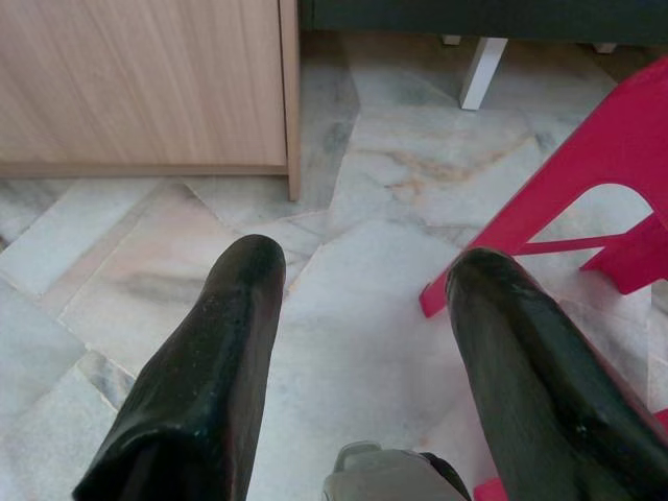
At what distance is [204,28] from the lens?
46.7 centimetres

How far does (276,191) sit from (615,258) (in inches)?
22.21

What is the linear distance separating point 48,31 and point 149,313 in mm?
368

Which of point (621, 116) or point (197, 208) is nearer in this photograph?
point (621, 116)

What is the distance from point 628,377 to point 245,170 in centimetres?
65.7

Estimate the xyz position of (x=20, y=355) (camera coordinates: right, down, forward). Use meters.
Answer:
(-0.435, 0.143, 0.572)

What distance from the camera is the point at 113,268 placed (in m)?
0.646

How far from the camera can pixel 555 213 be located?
37.3 cm

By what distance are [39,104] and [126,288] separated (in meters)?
0.270

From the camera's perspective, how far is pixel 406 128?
0.863 metres

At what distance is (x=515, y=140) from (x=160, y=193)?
697mm

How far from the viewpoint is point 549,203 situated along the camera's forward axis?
37.6 centimetres

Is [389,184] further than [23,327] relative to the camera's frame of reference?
Yes

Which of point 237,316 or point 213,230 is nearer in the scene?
point 237,316

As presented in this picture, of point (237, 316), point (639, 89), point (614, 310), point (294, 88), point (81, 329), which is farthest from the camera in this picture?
point (614, 310)

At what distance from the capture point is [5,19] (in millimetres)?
447

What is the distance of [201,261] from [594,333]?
619mm

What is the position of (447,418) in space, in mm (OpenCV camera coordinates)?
(145, 226, 570)

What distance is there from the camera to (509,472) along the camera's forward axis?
7.5 cm

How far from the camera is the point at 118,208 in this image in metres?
0.704

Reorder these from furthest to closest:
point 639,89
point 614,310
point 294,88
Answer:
point 614,310
point 294,88
point 639,89

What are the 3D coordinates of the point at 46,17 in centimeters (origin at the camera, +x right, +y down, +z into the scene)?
(-31.2, -24.8, 44.7)

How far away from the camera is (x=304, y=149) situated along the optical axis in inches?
31.81
